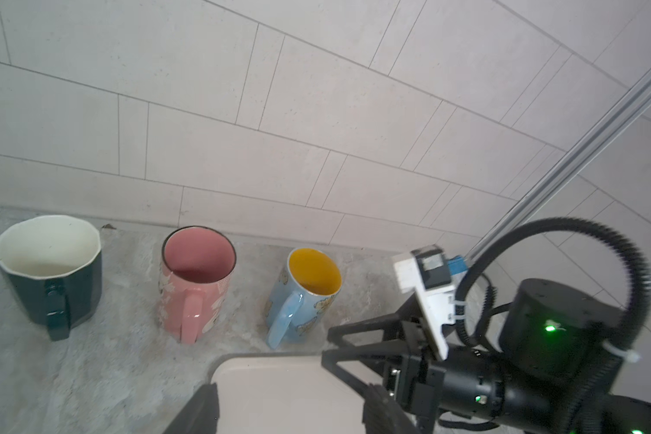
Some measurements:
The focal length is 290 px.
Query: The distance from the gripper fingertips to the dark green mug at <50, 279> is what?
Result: about 0.284 m
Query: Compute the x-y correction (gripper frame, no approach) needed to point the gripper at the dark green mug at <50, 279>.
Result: left: 0.221 m, then down: 0.069 m
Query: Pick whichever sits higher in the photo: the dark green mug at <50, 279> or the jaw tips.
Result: the dark green mug at <50, 279>
